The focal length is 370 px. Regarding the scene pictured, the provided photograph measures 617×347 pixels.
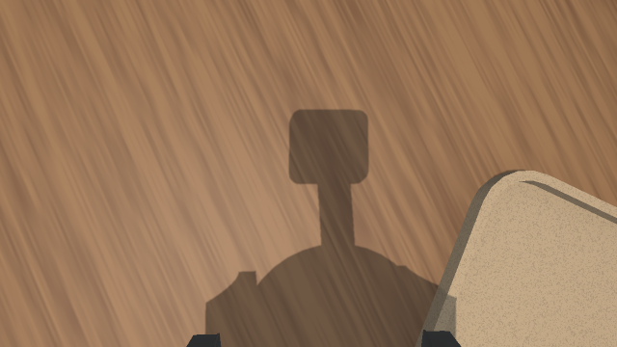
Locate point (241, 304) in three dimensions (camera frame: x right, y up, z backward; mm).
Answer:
(-32, -62, -176)

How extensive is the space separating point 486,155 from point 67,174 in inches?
8.19

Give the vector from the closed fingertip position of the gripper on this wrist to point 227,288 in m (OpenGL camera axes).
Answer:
(-0.043, -0.004, -0.062)

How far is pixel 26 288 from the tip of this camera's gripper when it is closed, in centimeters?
14.3

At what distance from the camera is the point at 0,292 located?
0.547 ft

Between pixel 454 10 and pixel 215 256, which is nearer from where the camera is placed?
pixel 215 256

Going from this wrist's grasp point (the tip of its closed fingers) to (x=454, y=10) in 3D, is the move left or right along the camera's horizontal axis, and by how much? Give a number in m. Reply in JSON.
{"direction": "right", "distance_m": 0.075}

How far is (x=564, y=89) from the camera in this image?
0.202m

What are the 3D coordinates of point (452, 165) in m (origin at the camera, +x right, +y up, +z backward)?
(0.075, 0.004, -0.192)

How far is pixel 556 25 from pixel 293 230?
18.4 cm

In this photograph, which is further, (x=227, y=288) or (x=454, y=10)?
(x=454, y=10)

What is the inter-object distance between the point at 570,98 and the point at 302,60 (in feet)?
0.485

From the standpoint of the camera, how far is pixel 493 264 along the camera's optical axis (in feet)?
0.610

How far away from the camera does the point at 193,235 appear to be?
0.177 m

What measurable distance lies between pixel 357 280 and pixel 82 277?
0.423ft

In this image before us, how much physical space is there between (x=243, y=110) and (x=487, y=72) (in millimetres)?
131

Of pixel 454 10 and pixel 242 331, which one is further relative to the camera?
pixel 454 10

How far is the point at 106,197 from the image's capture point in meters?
0.175

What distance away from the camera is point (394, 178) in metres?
0.189

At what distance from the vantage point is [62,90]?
0.178 meters

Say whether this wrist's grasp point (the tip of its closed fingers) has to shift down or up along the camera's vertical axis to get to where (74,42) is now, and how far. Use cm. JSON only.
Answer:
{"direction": "up", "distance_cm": 11.5}

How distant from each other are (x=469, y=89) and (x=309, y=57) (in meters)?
0.086

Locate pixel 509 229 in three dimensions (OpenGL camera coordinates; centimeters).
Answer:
(10.2, -2.9, -18.9)

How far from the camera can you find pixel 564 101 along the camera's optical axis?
0.661 ft

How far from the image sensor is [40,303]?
0.168 metres
